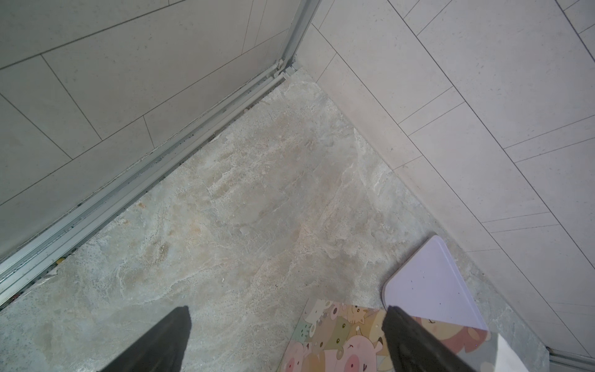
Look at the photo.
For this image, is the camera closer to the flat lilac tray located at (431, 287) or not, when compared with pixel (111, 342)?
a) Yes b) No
b)

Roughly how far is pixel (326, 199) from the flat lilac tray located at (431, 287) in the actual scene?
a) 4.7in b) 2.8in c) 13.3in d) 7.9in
c)

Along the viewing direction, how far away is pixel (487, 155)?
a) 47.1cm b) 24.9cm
a)

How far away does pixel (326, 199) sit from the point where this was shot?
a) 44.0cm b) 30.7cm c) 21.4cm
a)

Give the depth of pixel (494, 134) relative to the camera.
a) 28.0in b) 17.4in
b)

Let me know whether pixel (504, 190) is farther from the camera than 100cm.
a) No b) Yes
a)

